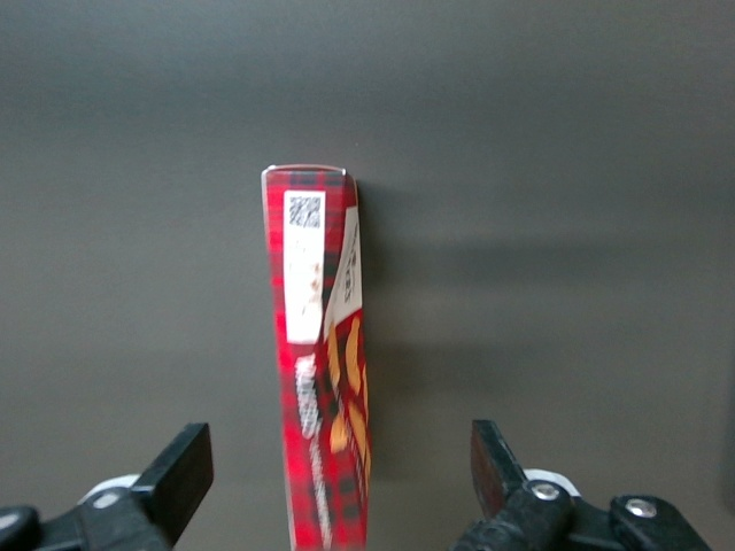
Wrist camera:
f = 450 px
1. i need the depth for the surface at <20, 242>
Report lengths in millimetres.
It's 329mm away.
2. How far from the camera would you say the surface at <456, 517> is in millimetres?
Looks like 354mm.
3. The surface at <350, 68> is how far from the camera in millimetres?
Its depth is about 299mm.
4. I want to know how far the surface at <20, 242> is from the surface at <350, 68>. Report lengths in millimetres.
Around 274mm.
5. depth of the surface at <355, 257>
Report lengths in millimetres.
About 296mm from the camera.
